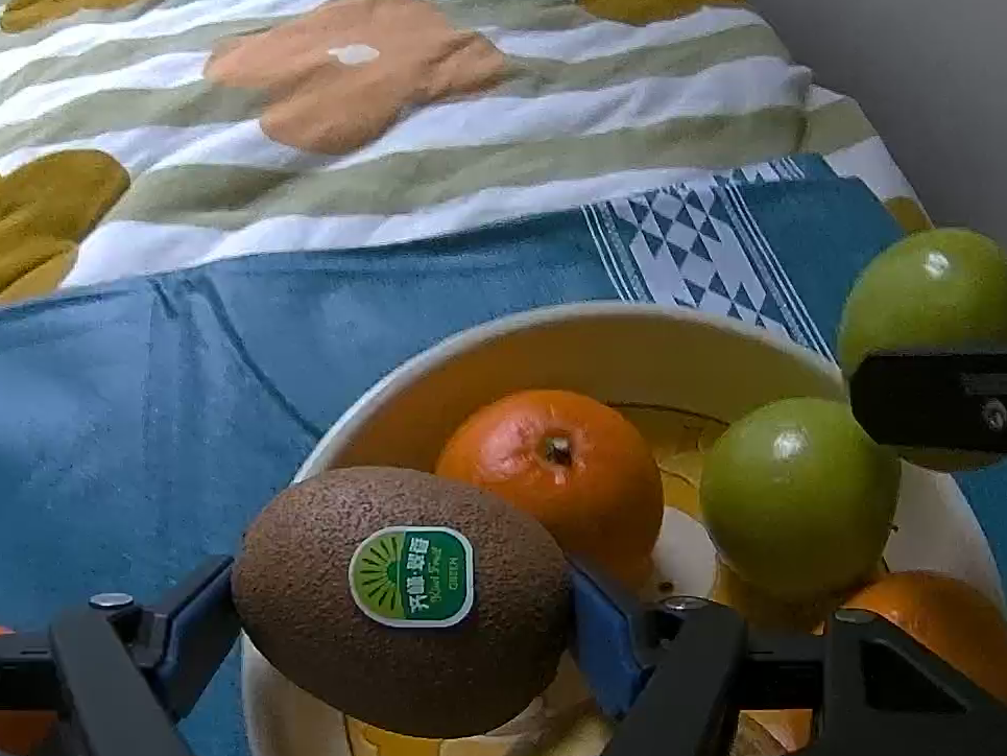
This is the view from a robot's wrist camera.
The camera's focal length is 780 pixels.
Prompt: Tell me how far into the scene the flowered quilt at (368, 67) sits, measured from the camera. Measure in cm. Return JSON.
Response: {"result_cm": 70.2}

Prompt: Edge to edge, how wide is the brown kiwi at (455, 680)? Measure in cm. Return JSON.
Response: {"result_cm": 5.7}

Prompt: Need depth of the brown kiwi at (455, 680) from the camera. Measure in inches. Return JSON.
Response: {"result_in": 4.6}

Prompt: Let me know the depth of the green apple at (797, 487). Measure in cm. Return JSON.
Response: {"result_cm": 16.9}

